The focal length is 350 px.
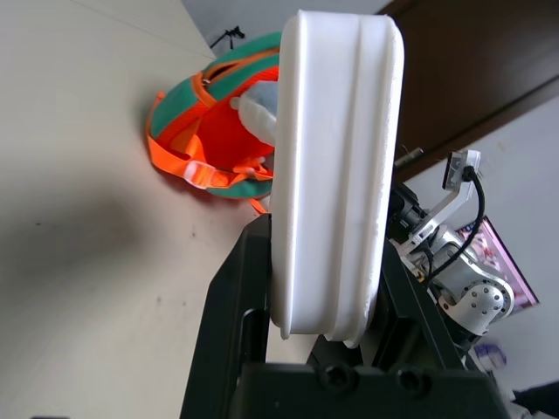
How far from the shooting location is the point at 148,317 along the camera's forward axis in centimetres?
31.6

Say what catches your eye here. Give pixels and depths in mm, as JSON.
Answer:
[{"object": "pencil case", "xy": [336, 167], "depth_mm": 82}]

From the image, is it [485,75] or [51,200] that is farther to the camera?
[485,75]

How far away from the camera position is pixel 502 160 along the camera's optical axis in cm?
152.6

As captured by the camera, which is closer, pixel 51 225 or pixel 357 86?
pixel 357 86

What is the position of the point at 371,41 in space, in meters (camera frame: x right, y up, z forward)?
(0.020, 0.037, 0.075)

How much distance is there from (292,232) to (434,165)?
172.2cm

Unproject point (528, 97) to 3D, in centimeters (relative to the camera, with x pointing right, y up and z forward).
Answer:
(104.6, 47.5, 143.6)

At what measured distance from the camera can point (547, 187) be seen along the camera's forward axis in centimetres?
149.0

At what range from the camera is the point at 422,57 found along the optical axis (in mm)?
1543

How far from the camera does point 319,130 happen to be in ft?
0.261

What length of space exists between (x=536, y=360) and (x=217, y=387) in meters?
2.172

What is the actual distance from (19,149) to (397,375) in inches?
13.84

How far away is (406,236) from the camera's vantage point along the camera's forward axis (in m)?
0.393

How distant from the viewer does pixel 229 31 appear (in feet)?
6.239

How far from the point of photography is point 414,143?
1.638 meters

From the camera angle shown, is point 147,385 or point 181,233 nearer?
point 147,385

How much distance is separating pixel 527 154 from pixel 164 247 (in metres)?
1.660
